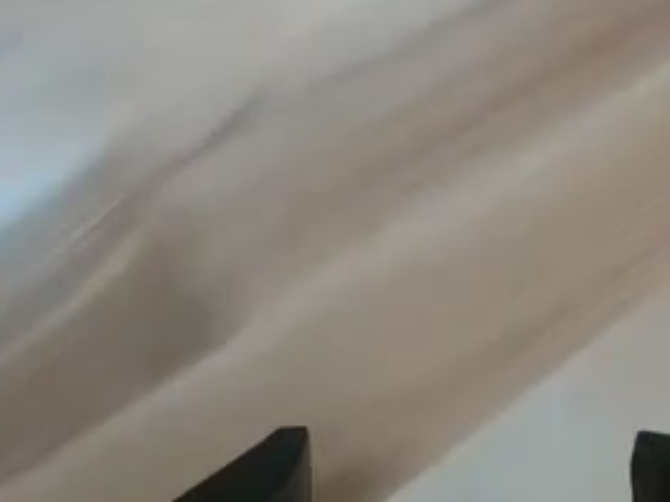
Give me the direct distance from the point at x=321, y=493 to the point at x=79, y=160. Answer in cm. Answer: Close to 7.5 centimetres.
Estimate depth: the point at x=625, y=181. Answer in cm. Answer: The camera is 19.0 centimetres from the point at x=625, y=181.
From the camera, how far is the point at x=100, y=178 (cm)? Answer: Roughly 15.1 centimetres.
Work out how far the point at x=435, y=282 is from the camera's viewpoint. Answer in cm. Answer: Its depth is about 17.0 centimetres.
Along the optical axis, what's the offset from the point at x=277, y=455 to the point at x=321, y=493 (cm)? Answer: Depth difference is 6.1 centimetres.
